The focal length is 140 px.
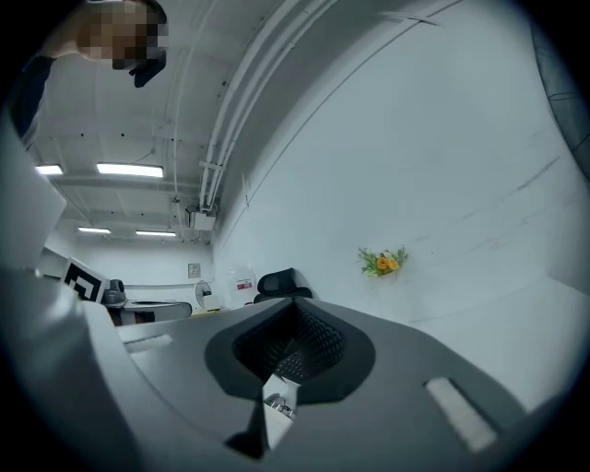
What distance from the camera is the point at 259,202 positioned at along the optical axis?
151.0cm

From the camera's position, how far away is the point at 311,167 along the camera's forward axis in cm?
88.8

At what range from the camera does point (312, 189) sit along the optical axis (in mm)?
876

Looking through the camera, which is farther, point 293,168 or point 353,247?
point 293,168

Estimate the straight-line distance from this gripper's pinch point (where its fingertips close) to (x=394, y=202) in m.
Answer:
0.60

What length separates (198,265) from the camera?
443.3cm

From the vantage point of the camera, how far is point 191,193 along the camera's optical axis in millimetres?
2744

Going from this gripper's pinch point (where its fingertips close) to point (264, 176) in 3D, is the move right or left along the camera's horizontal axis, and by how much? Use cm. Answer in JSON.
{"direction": "left", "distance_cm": 33.5}

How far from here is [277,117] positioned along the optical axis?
1326 mm

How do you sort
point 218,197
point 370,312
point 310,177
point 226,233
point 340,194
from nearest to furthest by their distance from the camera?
point 370,312, point 340,194, point 310,177, point 226,233, point 218,197

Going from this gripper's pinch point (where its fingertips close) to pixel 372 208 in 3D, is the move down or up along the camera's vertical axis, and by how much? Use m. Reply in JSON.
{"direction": "up", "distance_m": 0.155}

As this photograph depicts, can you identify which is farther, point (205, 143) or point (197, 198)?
point (197, 198)

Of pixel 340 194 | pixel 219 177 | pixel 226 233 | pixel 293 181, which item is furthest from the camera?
pixel 226 233

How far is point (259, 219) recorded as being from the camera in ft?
4.86

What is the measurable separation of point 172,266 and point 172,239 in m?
1.00

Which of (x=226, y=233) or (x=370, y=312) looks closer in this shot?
(x=370, y=312)

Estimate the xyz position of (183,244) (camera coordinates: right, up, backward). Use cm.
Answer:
(-413.6, -49.2, -435.5)

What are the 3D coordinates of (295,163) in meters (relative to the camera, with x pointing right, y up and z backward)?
(0.002, 0.532, -1.024)

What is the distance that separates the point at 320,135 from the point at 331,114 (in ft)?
0.52

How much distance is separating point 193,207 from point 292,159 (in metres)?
2.87

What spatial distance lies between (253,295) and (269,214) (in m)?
0.94

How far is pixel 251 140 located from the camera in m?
1.95

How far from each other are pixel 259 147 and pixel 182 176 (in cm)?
216.9

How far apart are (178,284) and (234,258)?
11.943ft

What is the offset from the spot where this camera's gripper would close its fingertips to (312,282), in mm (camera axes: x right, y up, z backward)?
(114, -270, -739)

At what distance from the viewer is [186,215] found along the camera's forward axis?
3.08 meters

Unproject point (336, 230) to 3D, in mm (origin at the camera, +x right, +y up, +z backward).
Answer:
(222, 8, -721)
